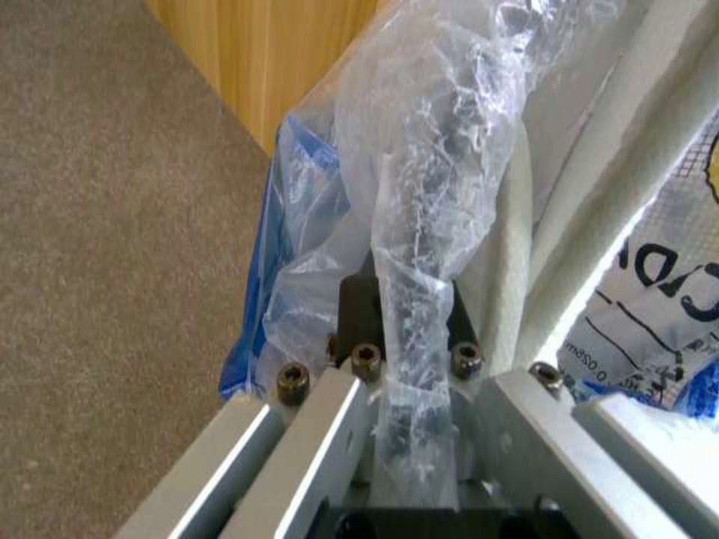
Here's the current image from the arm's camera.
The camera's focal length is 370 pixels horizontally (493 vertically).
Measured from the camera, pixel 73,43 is 489mm away.
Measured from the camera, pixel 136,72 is 497mm away.
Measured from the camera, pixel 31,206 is 378mm away.
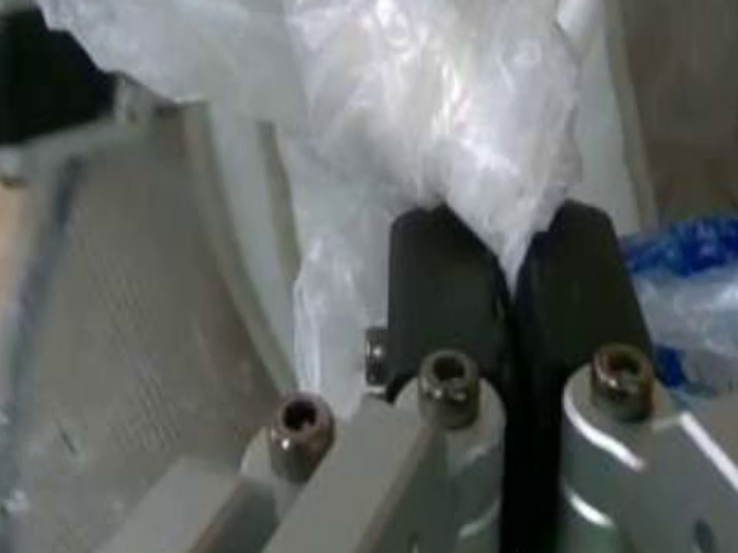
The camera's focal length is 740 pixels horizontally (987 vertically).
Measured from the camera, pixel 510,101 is 127mm away.
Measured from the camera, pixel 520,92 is 127mm away.
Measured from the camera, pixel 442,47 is 131mm away.
